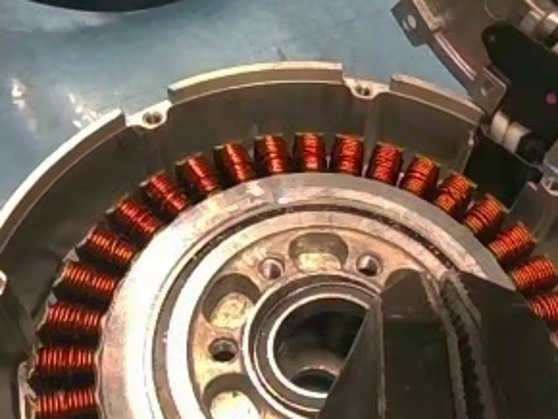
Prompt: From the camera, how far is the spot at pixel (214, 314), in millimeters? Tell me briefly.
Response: The spot at pixel (214, 314) sits 110 millimeters from the camera.

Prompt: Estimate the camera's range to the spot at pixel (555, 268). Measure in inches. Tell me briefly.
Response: The depth of the spot at pixel (555, 268) is 4.7 inches.

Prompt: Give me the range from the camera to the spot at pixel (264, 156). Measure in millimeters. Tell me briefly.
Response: Relative to the camera, the spot at pixel (264, 156) sits at a depth of 126 millimeters.

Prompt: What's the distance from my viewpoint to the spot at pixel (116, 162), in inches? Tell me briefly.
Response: In camera coordinates, the spot at pixel (116, 162) has a depth of 4.7 inches.

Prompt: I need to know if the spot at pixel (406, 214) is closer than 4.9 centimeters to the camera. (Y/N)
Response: N

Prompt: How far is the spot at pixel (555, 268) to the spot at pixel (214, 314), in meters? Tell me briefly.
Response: Between the spot at pixel (555, 268) and the spot at pixel (214, 314), the distance is 0.055 meters.

